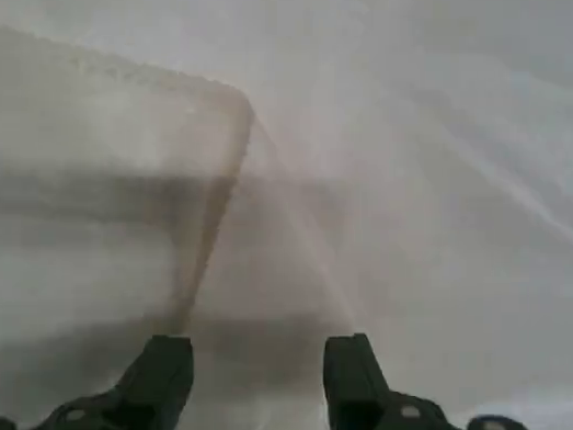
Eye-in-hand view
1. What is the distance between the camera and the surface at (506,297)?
approximately 10.6 in
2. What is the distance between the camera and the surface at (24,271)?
approximately 7.2 in
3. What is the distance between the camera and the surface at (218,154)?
approximately 7.8 in
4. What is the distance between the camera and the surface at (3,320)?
approximately 7.2 in
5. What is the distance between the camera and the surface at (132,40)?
approximately 7.0 in
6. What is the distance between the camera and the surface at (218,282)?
approximately 8.2 in
